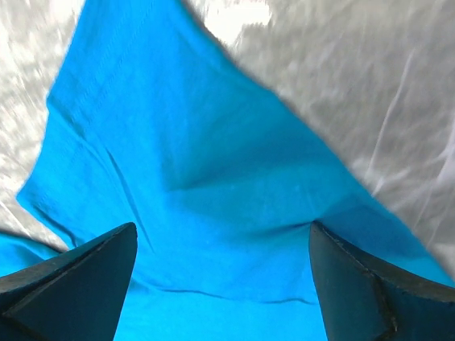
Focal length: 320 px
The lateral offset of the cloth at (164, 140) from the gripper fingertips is 27 millimeters to the left.
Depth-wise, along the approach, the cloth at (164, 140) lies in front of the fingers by 31 millimeters.
